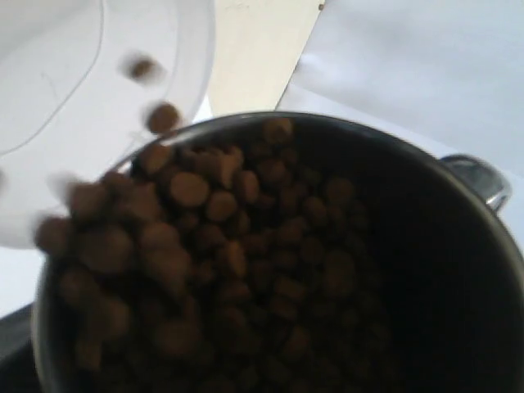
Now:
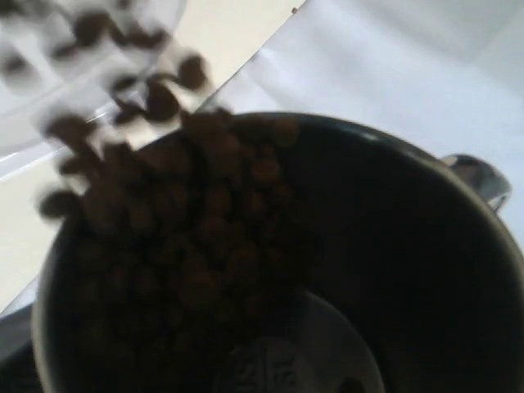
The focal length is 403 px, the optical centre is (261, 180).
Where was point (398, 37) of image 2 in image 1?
out of view
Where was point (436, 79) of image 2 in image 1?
[497, 13]
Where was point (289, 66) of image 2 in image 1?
[334, 62]
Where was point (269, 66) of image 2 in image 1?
[315, 70]
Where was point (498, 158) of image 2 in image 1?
out of view
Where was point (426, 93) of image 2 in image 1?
[492, 32]
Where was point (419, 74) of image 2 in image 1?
[475, 15]
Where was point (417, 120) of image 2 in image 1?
[492, 63]
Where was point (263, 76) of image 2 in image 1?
[312, 81]
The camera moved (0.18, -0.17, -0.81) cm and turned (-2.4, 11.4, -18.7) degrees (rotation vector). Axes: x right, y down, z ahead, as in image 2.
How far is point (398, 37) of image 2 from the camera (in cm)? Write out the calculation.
Match in image 1: out of view, so can't triangulate
Estimated depth ≈ 54.3 cm
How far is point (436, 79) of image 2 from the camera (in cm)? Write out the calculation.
Match in image 1: (497, 13)
Lens distortion: small
With the camera's turn undone = (497, 13) rotated by (2.4, -11.4, 18.7) degrees = (441, 76)
Parallax in x = 441 - 436 = 5 px, too small to triangulate
Estimated depth ≈ 52.1 cm
